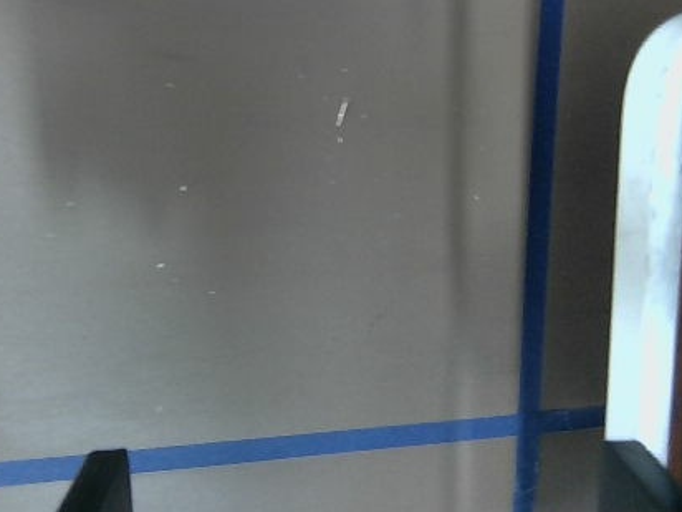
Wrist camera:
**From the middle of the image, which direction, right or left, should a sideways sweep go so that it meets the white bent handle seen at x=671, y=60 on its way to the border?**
Right.

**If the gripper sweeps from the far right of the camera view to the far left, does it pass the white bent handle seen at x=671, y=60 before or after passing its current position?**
Before.

